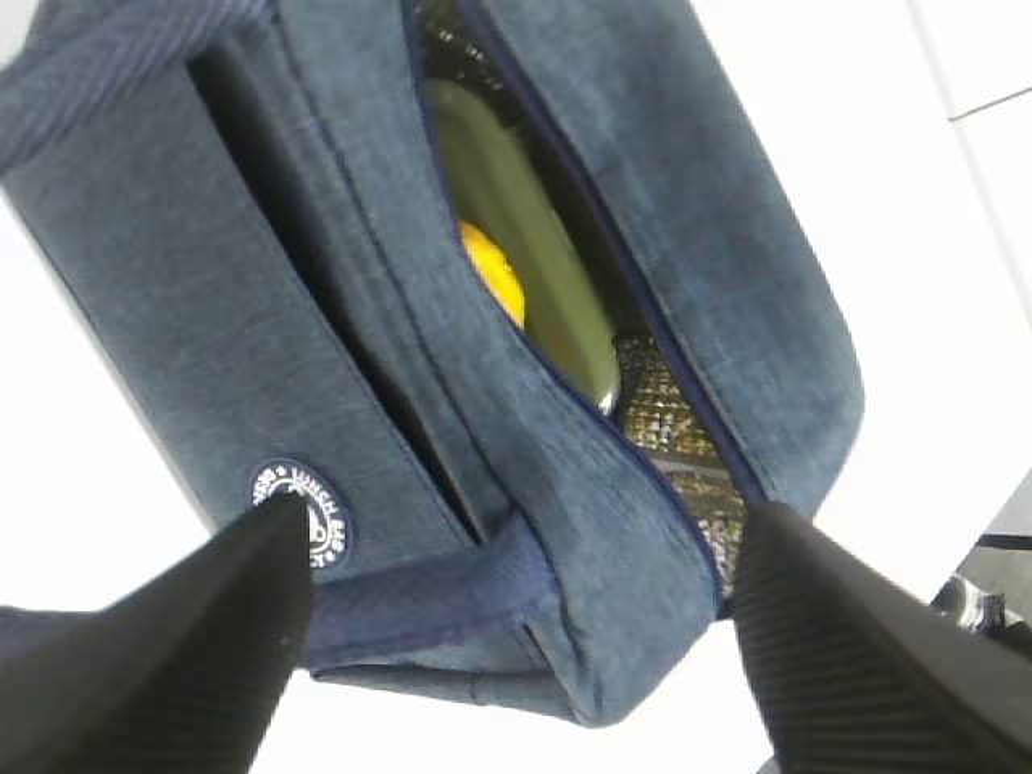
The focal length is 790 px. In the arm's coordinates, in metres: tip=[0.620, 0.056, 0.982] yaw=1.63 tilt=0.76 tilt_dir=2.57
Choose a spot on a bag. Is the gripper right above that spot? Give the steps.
Bag: pixel (528, 495)
Spot straight below the gripper: (448, 563)
Offset right in the image: about 0.023 m
Offset up in the image: about 0.014 m
Image right, in the arm's axes = (cos(yaw), sin(yaw)) = (cos(1.63), sin(1.63)) = (-0.059, 0.998)
Image up, in the arm's axes = (-sin(yaw), cos(yaw)) = (-0.998, -0.059)
Move = offset right * image right + offset up * image up = 0.023 * (-0.059, 0.998) + 0.014 * (-0.998, -0.059) = (-0.015, 0.022) m
Target = tip + move = (0.620, 0.056) + (-0.015, 0.022) = (0.605, 0.078) m
Length of the move = sqrt((-0.015)^2 + 0.022^2) = 0.027 m
Lined up (within 0.02 m)? 0.027 >= 0.02, so no
